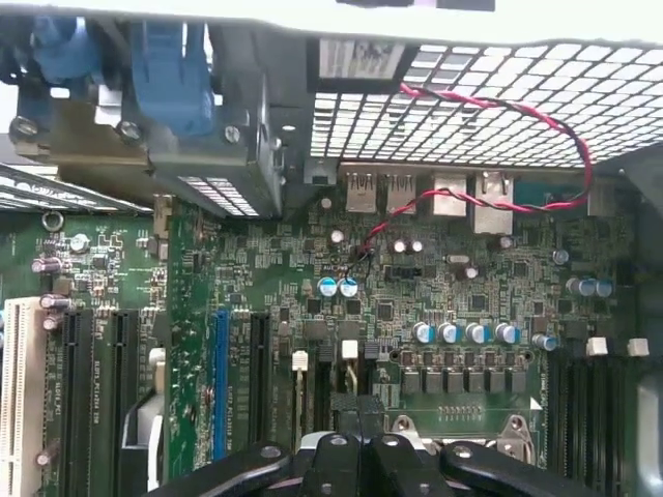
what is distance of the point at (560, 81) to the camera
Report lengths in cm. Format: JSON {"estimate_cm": 8.7}
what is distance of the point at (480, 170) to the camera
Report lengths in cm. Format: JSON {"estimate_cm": 16.5}
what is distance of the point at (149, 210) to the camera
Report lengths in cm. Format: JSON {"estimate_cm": 18.5}
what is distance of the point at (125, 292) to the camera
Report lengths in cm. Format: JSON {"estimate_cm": 18.8}
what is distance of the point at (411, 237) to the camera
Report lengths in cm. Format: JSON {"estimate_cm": 19.7}
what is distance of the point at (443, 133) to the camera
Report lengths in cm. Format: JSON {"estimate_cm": 12.5}
